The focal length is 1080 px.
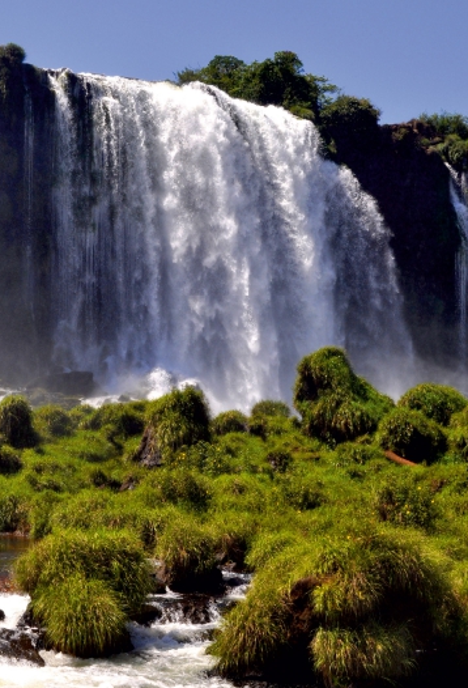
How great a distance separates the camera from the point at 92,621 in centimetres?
1646

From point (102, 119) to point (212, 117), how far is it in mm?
5368

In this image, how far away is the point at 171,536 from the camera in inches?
805

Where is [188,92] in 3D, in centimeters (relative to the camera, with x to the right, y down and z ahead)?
(-223, -1245, 5382)

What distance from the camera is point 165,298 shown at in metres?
52.8

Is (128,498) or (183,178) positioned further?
(183,178)

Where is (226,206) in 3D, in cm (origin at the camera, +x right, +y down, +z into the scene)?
(-35, -681, 5354)

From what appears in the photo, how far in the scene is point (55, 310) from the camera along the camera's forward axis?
53088 millimetres

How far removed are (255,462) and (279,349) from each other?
78.3ft

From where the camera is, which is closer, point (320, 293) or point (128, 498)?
point (128, 498)

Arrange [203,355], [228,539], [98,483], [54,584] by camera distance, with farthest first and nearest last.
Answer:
[203,355] → [98,483] → [228,539] → [54,584]

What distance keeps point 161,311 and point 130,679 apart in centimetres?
3785

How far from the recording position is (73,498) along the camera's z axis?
26.3m

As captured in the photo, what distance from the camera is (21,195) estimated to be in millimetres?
52998

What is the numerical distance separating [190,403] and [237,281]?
22219 millimetres

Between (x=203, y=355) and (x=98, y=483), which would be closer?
(x=98, y=483)

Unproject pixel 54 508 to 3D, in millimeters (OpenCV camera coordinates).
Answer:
(-4368, 3987, 26105)

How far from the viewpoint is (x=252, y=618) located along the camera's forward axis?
1579 cm

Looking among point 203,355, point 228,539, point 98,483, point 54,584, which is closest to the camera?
point 54,584

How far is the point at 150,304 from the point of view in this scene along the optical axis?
5267cm

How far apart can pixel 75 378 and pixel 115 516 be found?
2809 centimetres

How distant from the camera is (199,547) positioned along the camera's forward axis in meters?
20.3

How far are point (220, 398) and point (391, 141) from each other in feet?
65.4
